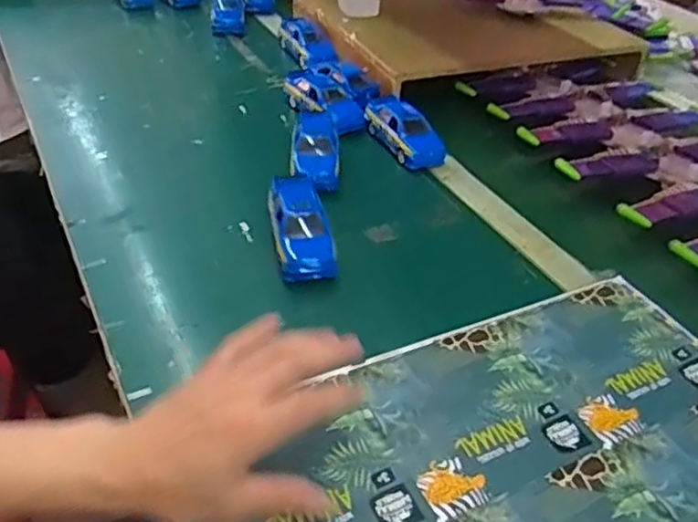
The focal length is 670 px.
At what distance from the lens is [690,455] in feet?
1.634

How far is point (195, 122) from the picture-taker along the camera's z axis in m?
0.853

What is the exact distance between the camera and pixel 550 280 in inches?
25.58

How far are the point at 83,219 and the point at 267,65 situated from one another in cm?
45.4

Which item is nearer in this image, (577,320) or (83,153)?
(577,320)

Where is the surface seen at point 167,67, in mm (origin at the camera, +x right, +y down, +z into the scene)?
(-271, -290, 1007)

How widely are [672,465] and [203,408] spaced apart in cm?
33.9

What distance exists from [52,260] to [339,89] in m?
0.467

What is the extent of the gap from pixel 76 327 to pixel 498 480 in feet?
2.347

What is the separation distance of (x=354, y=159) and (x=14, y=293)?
0.515 m

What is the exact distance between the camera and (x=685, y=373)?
1.848 feet

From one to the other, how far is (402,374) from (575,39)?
0.750 metres

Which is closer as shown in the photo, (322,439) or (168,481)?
(168,481)

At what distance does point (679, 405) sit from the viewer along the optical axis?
537 millimetres

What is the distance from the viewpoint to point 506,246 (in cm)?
68.1

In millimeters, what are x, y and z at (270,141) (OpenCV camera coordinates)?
(-96, -146, 824)

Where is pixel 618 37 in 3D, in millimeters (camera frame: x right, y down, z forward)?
(431, -356, 1073)

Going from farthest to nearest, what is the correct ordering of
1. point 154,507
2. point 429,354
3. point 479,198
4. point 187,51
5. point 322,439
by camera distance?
point 187,51
point 479,198
point 429,354
point 322,439
point 154,507

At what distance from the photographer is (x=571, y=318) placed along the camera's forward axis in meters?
0.610

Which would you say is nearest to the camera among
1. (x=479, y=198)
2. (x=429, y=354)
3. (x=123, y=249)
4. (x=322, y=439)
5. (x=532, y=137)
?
(x=322, y=439)

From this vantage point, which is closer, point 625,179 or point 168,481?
point 168,481

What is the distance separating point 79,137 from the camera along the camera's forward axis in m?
0.807

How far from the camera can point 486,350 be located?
1.872 feet
